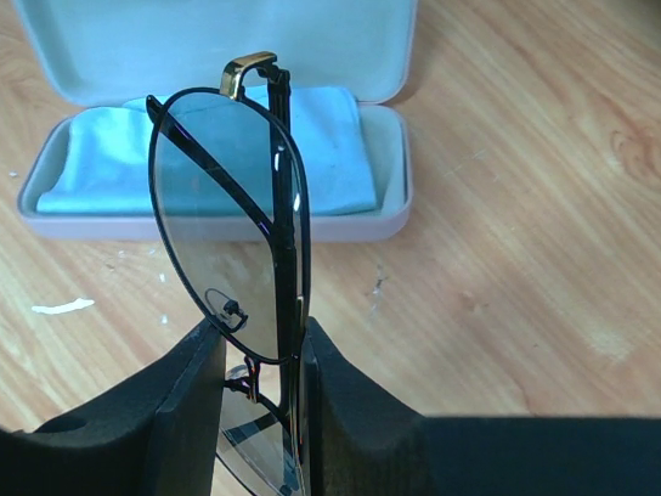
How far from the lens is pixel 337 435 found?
0.07 m

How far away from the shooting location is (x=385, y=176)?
0.22 meters

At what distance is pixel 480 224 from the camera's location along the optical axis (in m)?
0.25

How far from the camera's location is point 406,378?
0.25 m

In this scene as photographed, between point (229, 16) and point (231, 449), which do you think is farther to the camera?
point (229, 16)

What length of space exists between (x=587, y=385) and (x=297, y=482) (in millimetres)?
162

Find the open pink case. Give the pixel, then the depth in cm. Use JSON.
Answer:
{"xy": [348, 227], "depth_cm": 21.6}

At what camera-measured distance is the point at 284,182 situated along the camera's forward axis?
0.13 metres

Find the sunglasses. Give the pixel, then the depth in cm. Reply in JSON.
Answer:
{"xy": [222, 219], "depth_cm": 13.2}

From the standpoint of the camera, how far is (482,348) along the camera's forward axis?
251 mm

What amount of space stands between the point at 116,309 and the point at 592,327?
9.00 inches

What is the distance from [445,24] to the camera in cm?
24.5

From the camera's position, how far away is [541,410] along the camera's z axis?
252 mm

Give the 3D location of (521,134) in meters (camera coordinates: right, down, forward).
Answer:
(0.086, -0.051, 0.246)

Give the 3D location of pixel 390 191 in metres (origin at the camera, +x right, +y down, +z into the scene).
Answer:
(0.024, -0.023, 0.221)

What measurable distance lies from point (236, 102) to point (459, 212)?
0.15 metres

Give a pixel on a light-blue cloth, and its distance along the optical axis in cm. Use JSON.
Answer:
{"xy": [105, 165], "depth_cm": 22.9}

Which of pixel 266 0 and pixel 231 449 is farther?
pixel 266 0

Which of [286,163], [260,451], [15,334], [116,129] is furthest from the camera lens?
[15,334]

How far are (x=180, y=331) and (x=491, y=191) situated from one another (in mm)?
163
